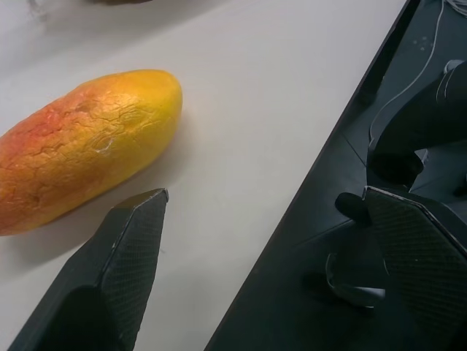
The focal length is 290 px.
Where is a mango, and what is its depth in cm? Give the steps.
Location: (85, 142)
Edge pixels: (55, 100), (107, 189)
Apparent size = sqrt((107 - 55)^2 + (189 - 100)^2) = 103 px
True size: about 4.6 cm
Distance from the camera = focal length * true size / apparent size = 290 * 4.6 / 103 = 13.0 cm
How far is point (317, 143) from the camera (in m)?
0.154
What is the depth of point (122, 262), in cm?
6.4
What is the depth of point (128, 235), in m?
0.069
